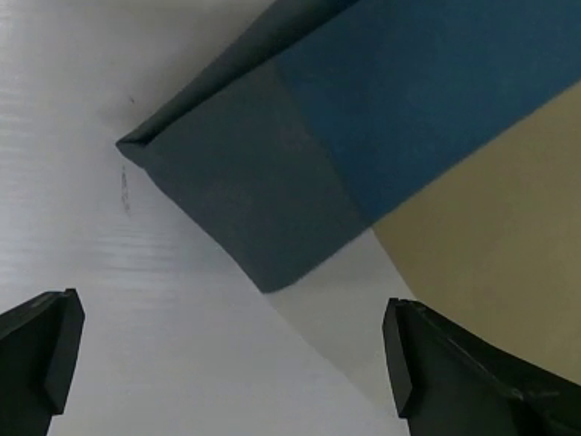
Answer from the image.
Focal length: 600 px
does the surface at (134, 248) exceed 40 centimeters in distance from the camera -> No.
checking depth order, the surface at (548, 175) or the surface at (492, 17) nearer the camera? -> The surface at (492, 17).
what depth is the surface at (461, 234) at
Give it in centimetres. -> 25.4 centimeters.
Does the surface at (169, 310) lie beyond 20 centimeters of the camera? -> Yes.
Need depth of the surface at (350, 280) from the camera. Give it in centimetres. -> 25.0 centimeters.
